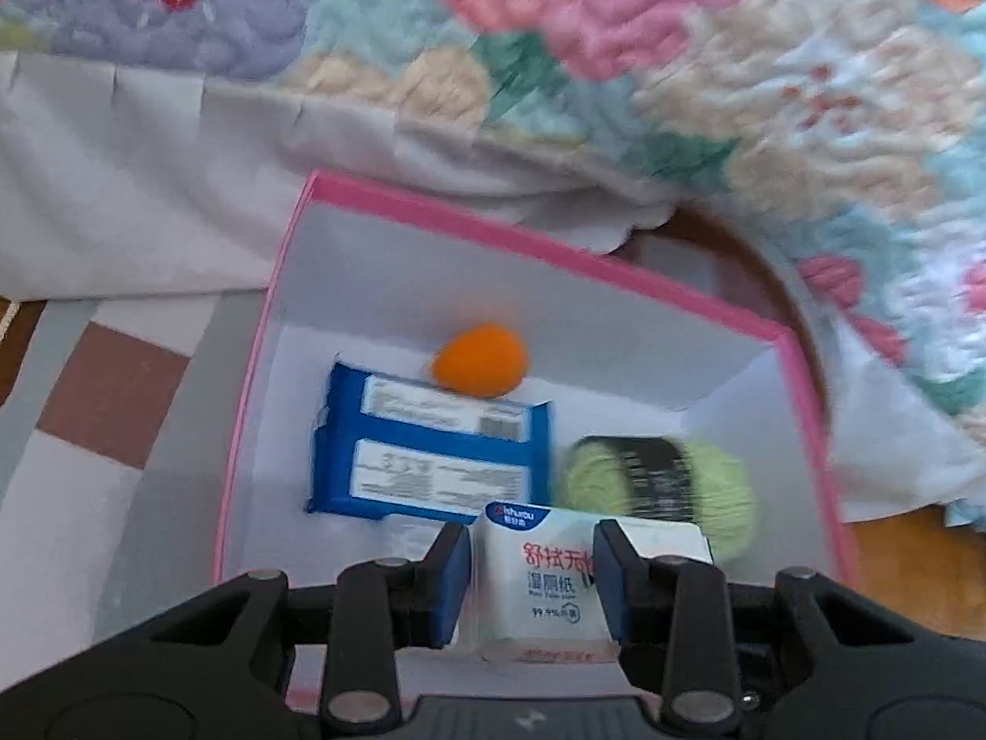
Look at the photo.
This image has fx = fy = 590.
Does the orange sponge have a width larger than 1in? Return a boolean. True
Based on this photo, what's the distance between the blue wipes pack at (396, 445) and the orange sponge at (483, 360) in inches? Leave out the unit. 2.4
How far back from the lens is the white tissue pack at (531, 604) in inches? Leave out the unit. 5.5
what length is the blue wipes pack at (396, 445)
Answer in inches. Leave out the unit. 4.8
